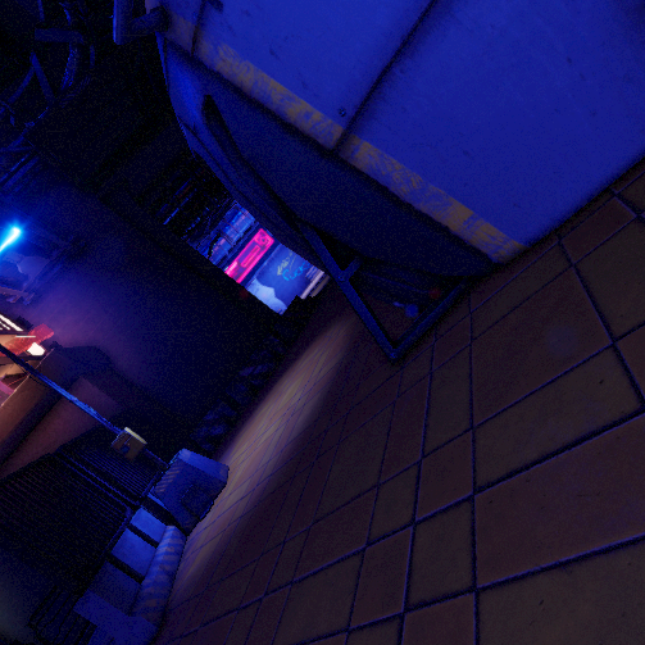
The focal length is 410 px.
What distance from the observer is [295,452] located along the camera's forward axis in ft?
17.5

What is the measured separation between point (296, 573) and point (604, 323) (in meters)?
2.68

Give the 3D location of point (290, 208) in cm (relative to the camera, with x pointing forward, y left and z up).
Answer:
(380, 30, 109)

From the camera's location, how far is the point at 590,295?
7.50 feet

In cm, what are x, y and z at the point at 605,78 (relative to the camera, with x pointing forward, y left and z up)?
(238, -172, 149)

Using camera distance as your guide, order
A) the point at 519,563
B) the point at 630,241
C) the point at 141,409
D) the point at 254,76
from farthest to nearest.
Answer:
1. the point at 141,409
2. the point at 254,76
3. the point at 630,241
4. the point at 519,563

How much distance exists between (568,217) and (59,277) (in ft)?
56.8

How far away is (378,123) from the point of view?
9.11ft

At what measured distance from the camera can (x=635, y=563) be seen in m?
1.31

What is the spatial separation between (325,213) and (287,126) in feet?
2.62

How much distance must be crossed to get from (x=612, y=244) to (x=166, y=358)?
16.0m

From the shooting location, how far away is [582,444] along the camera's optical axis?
1731 millimetres

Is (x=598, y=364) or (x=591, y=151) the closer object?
(x=598, y=364)

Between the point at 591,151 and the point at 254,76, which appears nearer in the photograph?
the point at 591,151

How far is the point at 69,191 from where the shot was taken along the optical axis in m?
15.8

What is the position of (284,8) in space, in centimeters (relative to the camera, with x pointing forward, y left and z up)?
(260, 26, 210)

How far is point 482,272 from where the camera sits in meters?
3.73

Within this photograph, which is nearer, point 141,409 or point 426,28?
point 426,28

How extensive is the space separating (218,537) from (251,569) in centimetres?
205

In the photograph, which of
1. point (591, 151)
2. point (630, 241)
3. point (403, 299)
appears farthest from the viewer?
point (403, 299)

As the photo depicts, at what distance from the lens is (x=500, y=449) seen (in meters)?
2.13

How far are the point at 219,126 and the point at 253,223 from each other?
106 ft

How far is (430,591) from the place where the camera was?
1949mm
